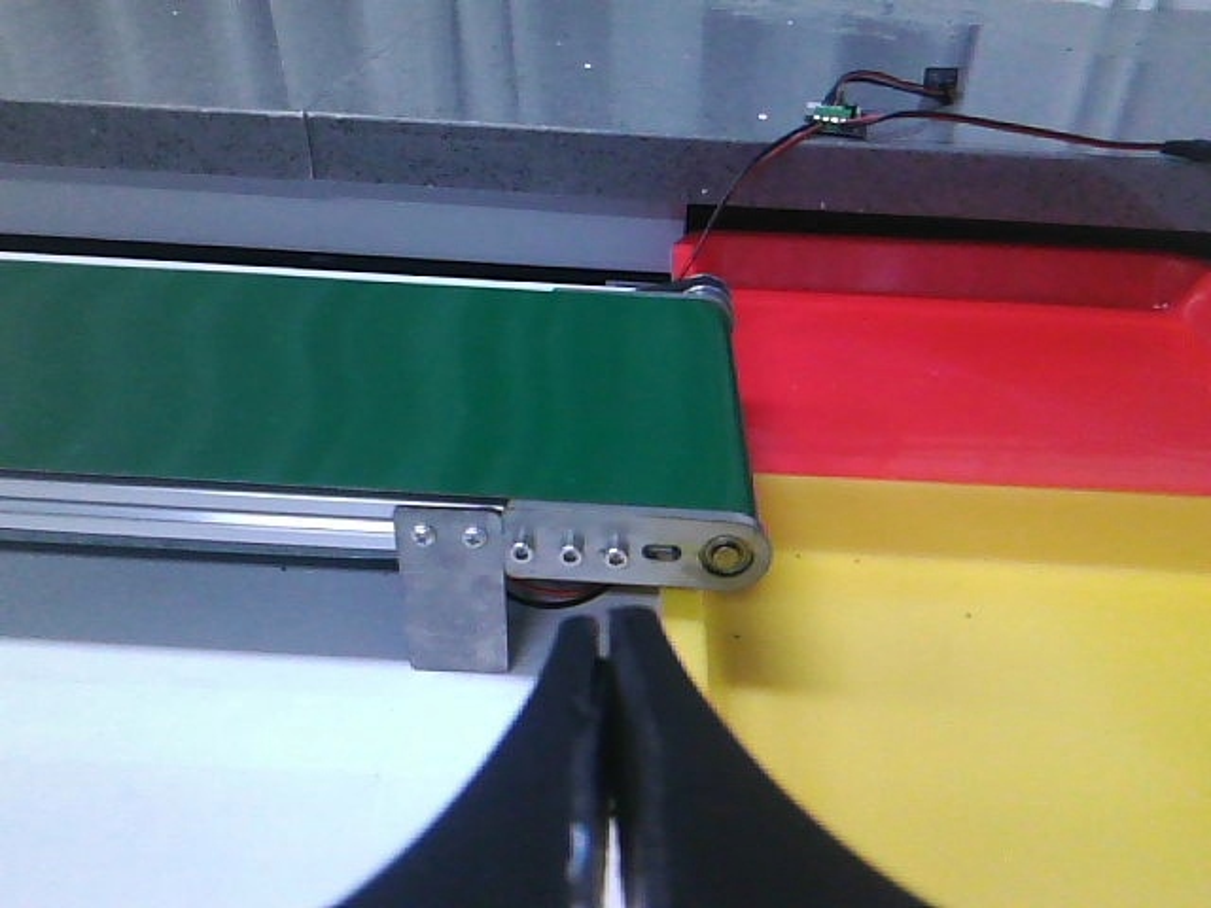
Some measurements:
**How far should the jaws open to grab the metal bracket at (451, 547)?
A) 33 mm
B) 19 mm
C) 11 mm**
A

